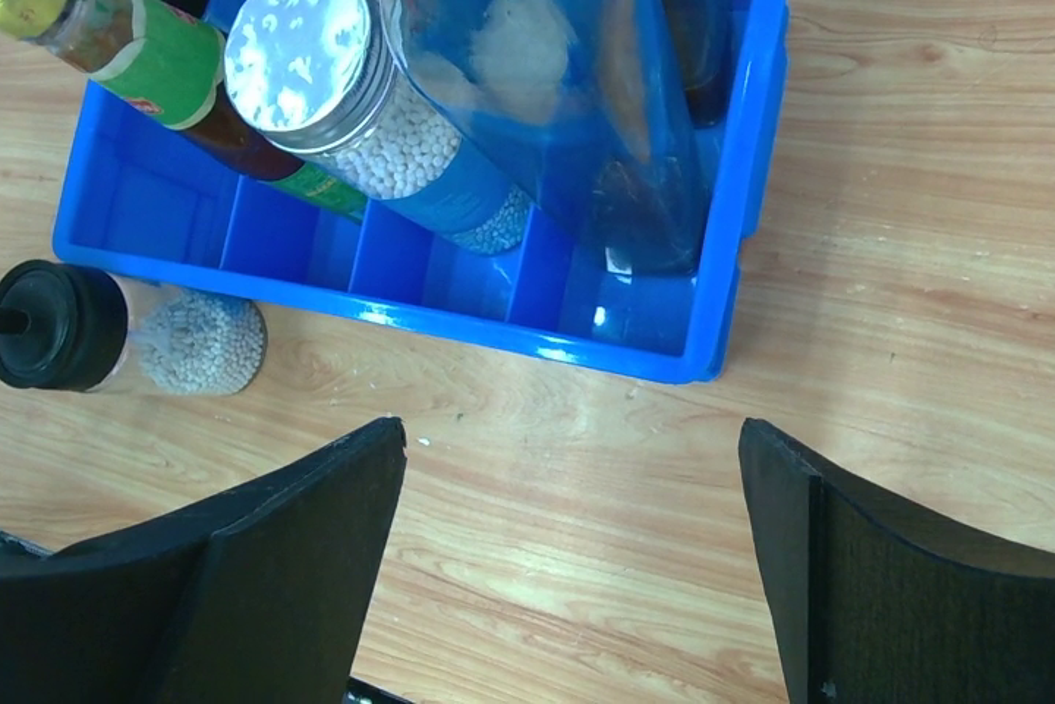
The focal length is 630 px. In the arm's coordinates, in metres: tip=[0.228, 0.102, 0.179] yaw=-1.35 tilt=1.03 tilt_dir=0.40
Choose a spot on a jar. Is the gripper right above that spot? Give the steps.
Jar: pixel (90, 330)
Where the gripper would land: (681, 433)
Error right in the image ≈ -0.255 m
Error up in the image ≈ 0.047 m
Image right, in the arm's axes = (cos(yaw), sin(yaw)) = (cos(-1.35), sin(-1.35)) = (0.219, -0.976)
Image up, in the arm's axes = (-sin(yaw), cos(yaw)) = (0.976, 0.219)
Move = error right · image right + error up · image up = -0.255 · (0.219, -0.976) + 0.047 · (0.976, 0.219) = (-0.010, 0.259) m
Target = tip + move = (0.228, 0.102) + (-0.010, 0.259) = (0.218, 0.361) m
Length of the move = √((-0.010)² + 0.259²) = 0.259 m
Lined up (within 0.02 m)? 0.259 ≥ 0.02, so no
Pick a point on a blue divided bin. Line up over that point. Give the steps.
Blue divided bin: pixel (167, 219)
Where the gripper would land: (681, 433)
Error right in the image ≈ -0.292 m
Error up in the image ≈ 0.124 m
Image right, in the arm's axes = (cos(yaw), sin(yaw)) = (cos(-1.35), sin(-1.35)) = (0.219, -0.976)
Image up, in the arm's axes = (-sin(yaw), cos(yaw)) = (0.976, 0.219)
Move = error right · image right + error up · image up = -0.292 · (0.219, -0.976) + 0.124 · (0.976, 0.219) = (0.057, 0.312) m
Target = tip + move = (0.228, 0.102) + (0.057, 0.312) = (0.285, 0.414) m
Length of the move = √(0.057² + 0.312²) = 0.317 m
Already lined up (within 0.02 m)? 0.317 ≥ 0.02, so no
